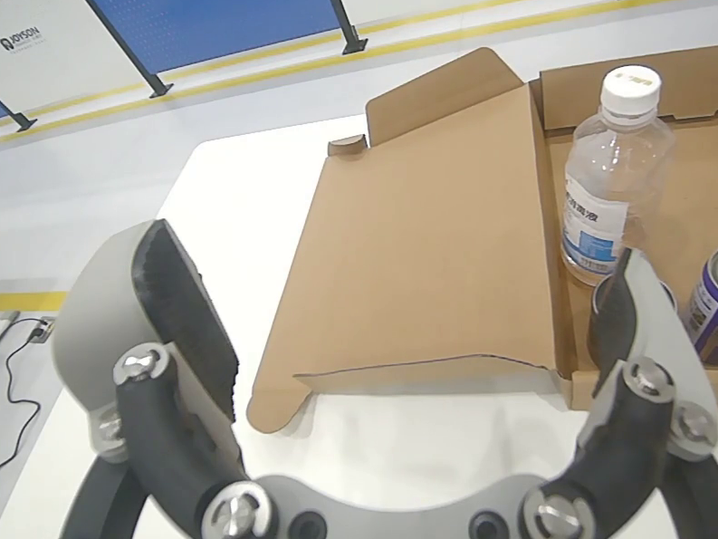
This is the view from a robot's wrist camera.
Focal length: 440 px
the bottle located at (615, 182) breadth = 5.7 cm
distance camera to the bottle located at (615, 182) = 26.3 cm
